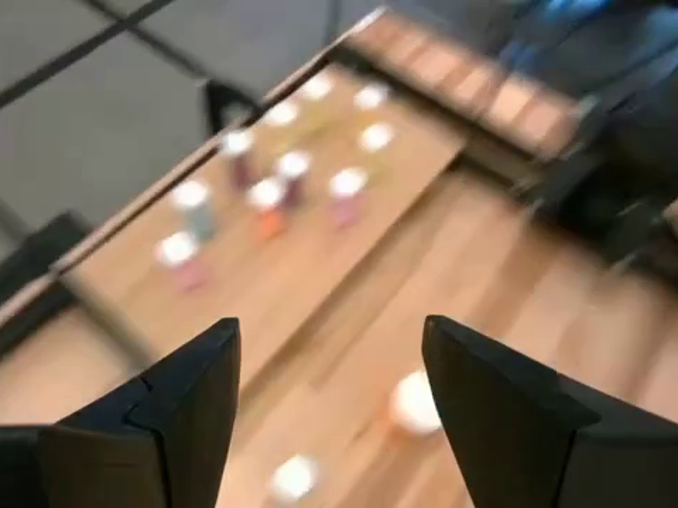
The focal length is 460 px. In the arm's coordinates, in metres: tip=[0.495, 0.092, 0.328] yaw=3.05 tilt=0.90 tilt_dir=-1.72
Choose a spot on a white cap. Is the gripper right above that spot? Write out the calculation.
White cap: pixel (346, 184)
Going straight down, the gripper lands at: (277, 473)
Gap right in the image ≈ 0.055 m
Gap up in the image ≈ 0.230 m
Image right, in the arm's axes = (cos(yaw), sin(yaw)) = (cos(3.05), sin(3.05)) = (-0.996, 0.091)
Image up, in the arm's axes = (-sin(yaw), cos(yaw)) = (-0.091, -0.996)
Move = gap right * image right + gap up * image up = 0.055 * (-0.996, 0.091) + 0.230 * (-0.091, -0.996) = (-0.076, -0.224) m
New position = tip + move = (0.495, 0.092) + (-0.076, -0.224) = (0.419, -0.132) m
Length of the move = sqrt((-0.076)^2 + (-0.224)^2) = 0.237 m
Lined up (within 0.02 m)? 0.237 >= 0.02, so no
